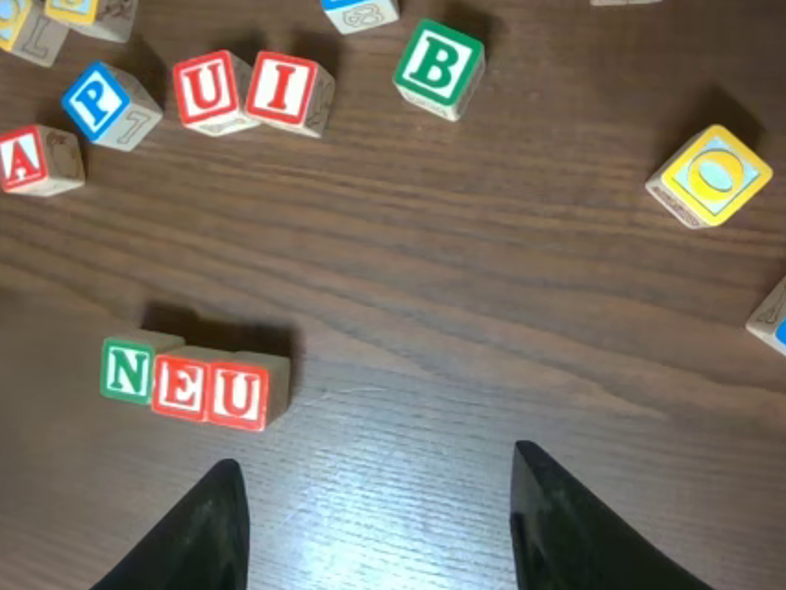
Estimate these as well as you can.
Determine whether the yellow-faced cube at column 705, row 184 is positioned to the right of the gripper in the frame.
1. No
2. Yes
2. Yes
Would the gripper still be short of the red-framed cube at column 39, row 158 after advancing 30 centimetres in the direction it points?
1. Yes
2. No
2. No
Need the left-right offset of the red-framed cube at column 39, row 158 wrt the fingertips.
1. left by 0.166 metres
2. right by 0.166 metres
1. left by 0.166 metres
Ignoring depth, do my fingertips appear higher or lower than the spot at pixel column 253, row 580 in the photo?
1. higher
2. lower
1. higher
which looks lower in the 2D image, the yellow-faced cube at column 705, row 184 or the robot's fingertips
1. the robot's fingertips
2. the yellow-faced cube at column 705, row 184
1. the robot's fingertips
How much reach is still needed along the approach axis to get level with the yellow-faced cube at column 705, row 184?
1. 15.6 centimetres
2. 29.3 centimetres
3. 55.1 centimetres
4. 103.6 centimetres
1. 15.6 centimetres
